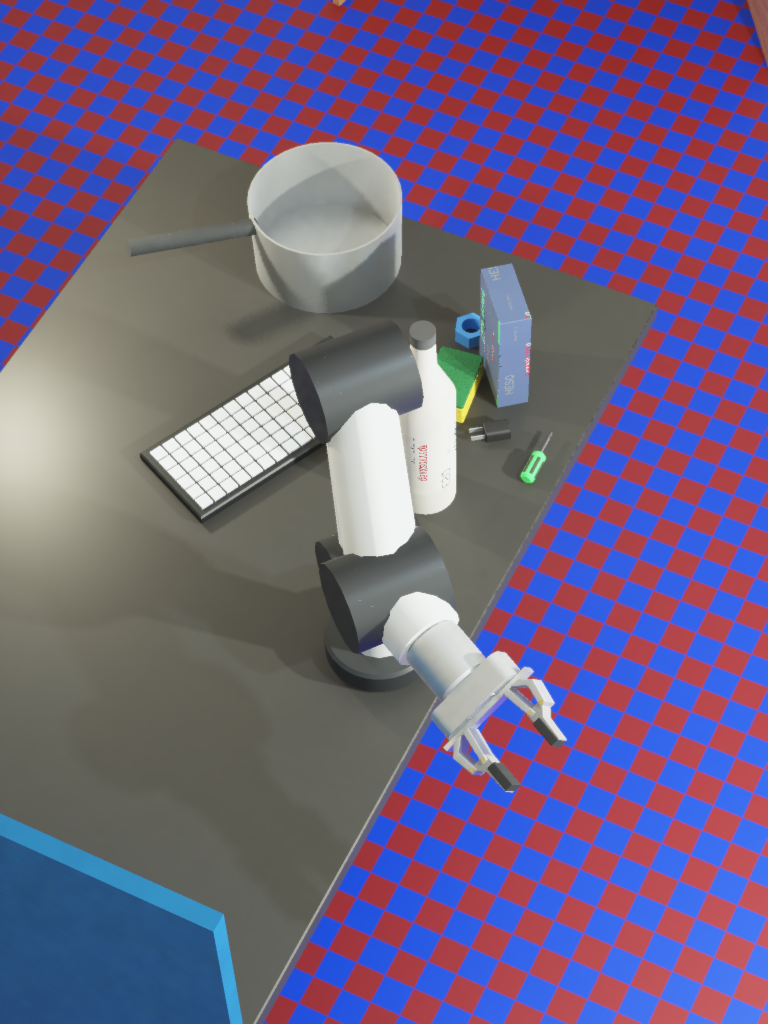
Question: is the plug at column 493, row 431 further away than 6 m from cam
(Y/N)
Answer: N

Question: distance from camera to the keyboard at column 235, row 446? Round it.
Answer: From where the picture was taken, the keyboard at column 235, row 446 is about 2.9 m away.

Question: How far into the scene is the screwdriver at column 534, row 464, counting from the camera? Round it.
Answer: From the viewpoint of this photo, the screwdriver at column 534, row 464 is 2.9 m away.

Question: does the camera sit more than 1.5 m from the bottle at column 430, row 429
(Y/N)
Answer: Y

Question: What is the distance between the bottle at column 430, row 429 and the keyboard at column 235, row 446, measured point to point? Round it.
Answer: The Euclidean distance from the bottle at column 430, row 429 to the keyboard at column 235, row 446 measures 0.3 m.

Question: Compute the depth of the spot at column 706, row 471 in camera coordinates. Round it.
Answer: The distance from the camera to the spot at column 706, row 471 is 3.6 m.

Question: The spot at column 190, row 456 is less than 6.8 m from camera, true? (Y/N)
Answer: Y

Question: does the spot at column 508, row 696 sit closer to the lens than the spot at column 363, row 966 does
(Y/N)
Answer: Y

